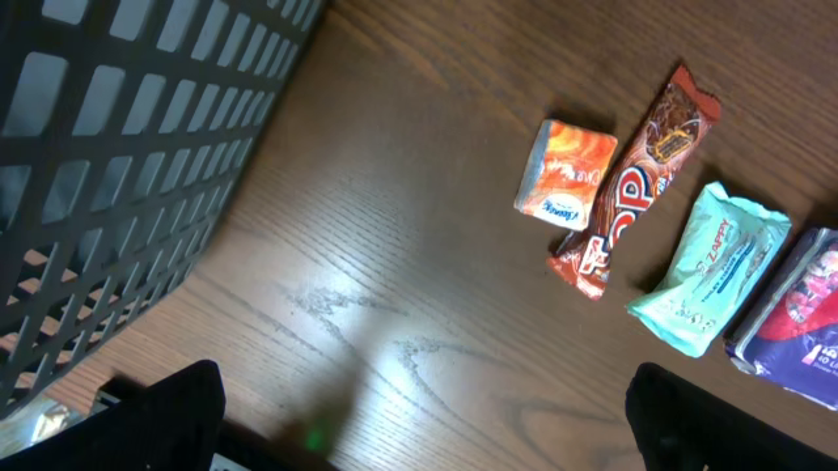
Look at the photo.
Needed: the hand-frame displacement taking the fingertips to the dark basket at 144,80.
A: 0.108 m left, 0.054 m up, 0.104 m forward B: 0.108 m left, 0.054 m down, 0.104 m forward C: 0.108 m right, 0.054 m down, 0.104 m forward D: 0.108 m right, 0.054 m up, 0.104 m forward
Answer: A
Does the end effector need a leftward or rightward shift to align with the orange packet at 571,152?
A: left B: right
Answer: B
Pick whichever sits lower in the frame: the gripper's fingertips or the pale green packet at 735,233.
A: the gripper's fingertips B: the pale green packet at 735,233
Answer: A
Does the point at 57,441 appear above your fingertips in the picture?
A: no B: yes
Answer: A
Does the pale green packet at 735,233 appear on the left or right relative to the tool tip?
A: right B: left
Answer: A
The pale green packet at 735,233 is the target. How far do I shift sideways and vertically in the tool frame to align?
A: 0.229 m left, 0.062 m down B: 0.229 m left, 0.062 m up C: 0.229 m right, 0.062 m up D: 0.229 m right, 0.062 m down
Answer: D
